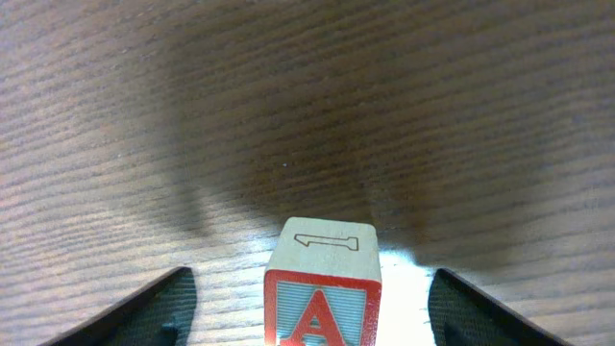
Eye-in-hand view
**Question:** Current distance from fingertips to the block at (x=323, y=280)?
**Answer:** Something like 2.1 centimeters.

